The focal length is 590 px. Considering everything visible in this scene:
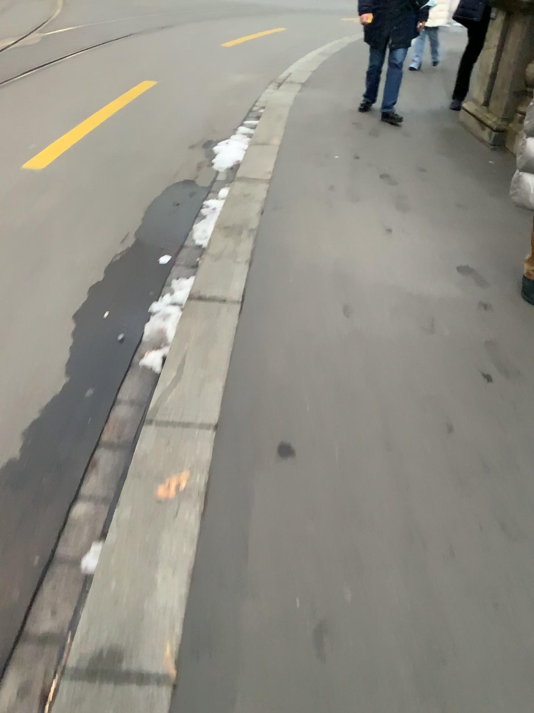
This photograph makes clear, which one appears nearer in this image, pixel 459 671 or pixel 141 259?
pixel 459 671

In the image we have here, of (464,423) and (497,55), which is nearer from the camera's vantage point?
(464,423)

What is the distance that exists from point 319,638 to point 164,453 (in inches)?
28.2

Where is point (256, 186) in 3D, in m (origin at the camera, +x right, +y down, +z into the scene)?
(-0.06, -1.04, 3.75)

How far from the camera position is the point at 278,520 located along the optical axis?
161 cm

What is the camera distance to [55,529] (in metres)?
1.67

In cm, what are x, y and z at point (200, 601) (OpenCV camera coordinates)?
(-16, 60, 140)

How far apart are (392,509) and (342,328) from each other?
94 centimetres

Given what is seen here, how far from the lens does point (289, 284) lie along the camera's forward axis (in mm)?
2717

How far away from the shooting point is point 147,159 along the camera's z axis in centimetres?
439

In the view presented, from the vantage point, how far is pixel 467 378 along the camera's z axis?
2184mm

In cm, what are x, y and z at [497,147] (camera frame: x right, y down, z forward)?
(183, -159, 463)

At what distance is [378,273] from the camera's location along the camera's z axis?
285cm

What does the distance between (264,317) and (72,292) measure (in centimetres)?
94

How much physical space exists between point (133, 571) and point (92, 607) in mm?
129

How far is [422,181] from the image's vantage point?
3975mm

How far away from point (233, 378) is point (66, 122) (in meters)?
3.83

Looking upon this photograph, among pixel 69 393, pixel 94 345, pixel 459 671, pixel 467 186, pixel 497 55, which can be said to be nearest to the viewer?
pixel 459 671

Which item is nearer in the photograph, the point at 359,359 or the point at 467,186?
the point at 359,359

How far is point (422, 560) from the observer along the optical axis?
1526mm

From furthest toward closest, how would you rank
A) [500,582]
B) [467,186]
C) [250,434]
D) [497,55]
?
[497,55], [467,186], [250,434], [500,582]

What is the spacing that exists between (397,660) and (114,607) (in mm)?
665

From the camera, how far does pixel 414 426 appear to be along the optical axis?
196 centimetres
